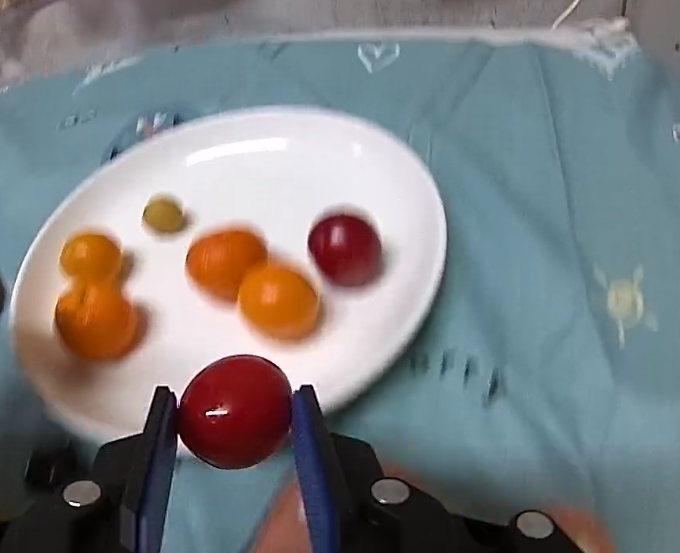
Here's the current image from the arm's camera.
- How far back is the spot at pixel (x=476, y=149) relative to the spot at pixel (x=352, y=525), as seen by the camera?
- About 24.3 cm.
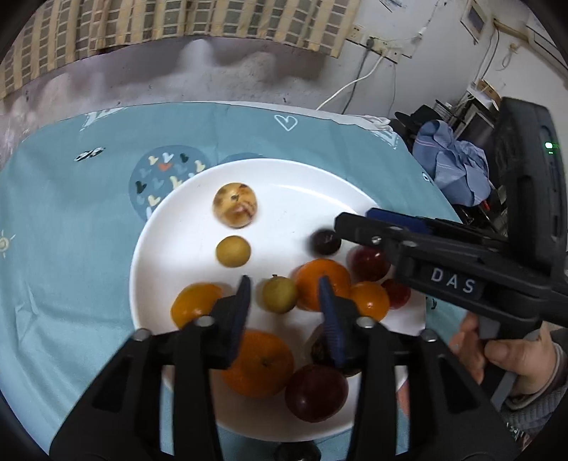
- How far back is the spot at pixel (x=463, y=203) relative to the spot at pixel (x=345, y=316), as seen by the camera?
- About 57.3 cm.
